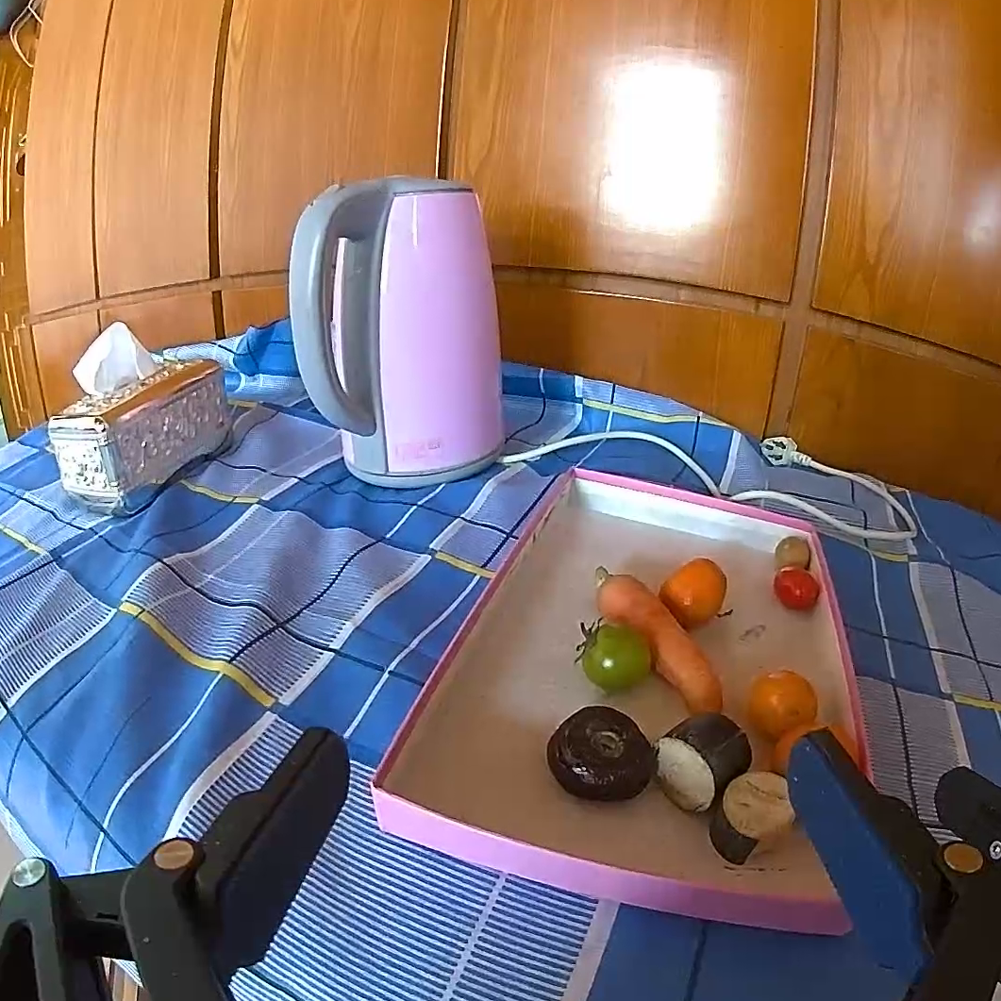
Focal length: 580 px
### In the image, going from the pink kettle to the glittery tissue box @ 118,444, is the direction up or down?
Down

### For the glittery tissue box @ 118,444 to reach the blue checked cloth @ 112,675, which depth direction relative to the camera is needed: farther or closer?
Closer

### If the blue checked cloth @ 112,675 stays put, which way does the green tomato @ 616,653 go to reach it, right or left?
Left

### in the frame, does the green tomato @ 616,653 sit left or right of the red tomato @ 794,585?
Left

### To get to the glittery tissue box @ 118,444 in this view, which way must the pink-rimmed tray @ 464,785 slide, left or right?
Left

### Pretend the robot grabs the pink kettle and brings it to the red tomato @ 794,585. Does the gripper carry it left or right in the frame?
Right

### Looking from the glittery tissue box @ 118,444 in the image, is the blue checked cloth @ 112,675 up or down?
Down

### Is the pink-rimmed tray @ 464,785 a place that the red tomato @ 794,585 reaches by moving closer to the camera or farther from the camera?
Closer

